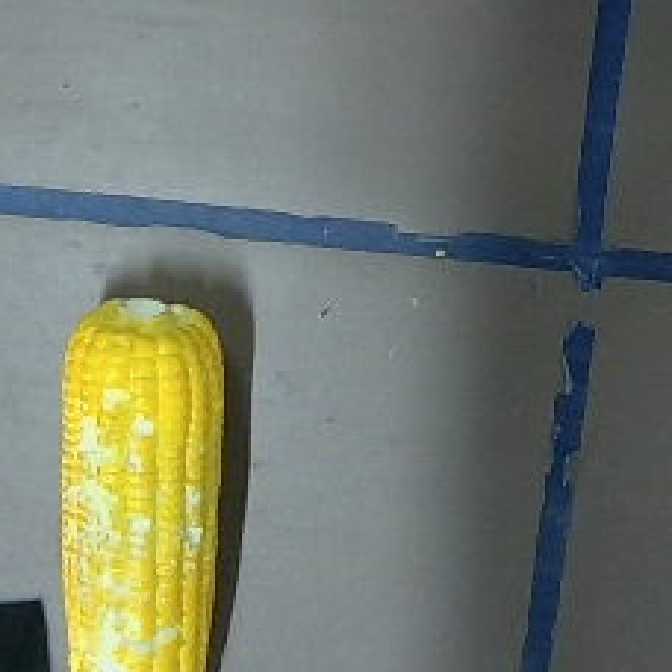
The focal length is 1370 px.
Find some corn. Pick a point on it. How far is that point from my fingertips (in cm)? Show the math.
Where the fingertips would meet: pixel (456, 628), depth ≈ 16.0 cm
Corn: pixel (142, 396), depth ≈ 40.7 cm
Forward = object depth - fingertip depth = 40.7 - 16.0 = 24.7 cm
Right of the fingertips ≈ -7.4 cm
Down from the fingertips ≈ 1.9 cm
Straight-line distance = √(forward² + right² + down²) = √(24.7² + (-7.4)² + 1.9²) = 25.9 cm
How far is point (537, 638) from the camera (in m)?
0.470
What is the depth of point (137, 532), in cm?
41.5
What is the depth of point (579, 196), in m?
0.441
